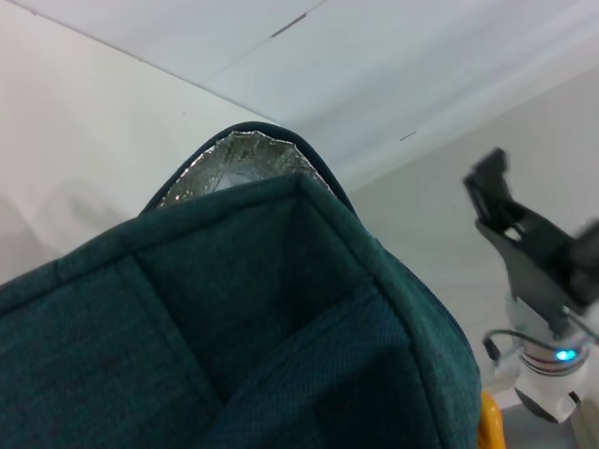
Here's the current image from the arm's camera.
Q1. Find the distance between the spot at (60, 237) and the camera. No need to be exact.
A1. Close to 34 centimeters.

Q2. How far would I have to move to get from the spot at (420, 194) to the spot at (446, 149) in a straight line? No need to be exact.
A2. 14 centimeters

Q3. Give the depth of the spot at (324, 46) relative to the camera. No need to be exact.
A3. About 67 centimeters from the camera.

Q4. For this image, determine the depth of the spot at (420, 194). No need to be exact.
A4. The spot at (420, 194) sits about 164 centimeters away.

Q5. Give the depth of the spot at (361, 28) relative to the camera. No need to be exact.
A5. Depth: 67 centimeters.

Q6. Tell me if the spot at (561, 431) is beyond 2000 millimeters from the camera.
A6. No.

